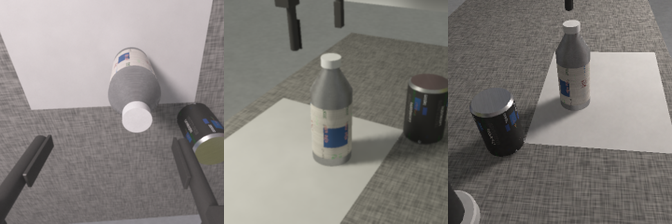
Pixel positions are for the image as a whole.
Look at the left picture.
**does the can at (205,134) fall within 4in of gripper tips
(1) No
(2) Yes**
1

